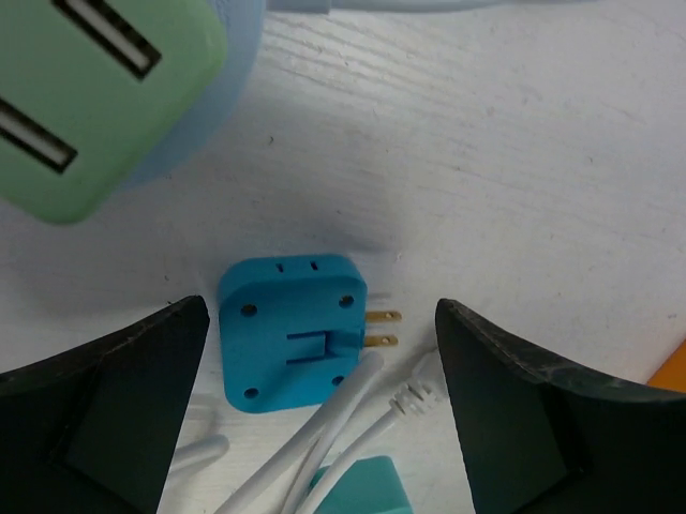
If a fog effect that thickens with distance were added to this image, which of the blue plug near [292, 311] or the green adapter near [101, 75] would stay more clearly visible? the green adapter
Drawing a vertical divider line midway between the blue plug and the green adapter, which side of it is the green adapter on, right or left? left
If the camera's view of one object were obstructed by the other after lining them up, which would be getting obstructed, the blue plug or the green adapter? the blue plug
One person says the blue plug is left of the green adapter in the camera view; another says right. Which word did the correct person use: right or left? right
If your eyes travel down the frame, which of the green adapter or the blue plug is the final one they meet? the blue plug
